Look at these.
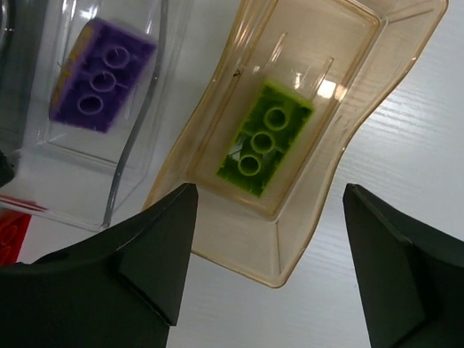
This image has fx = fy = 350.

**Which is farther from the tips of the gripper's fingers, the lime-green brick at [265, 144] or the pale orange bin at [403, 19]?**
the pale orange bin

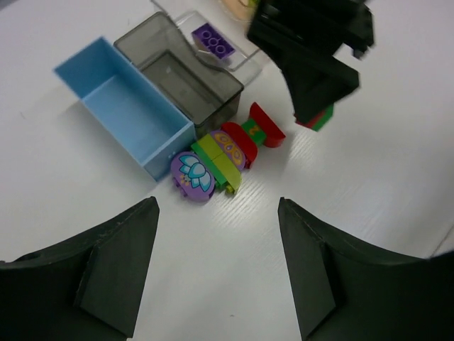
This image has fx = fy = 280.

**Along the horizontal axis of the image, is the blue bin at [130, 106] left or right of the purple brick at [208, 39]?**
left

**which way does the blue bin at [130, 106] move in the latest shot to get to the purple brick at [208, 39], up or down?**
up

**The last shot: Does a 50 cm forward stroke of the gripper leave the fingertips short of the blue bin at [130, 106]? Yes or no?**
no

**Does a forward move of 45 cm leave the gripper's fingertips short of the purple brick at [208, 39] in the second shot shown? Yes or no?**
no

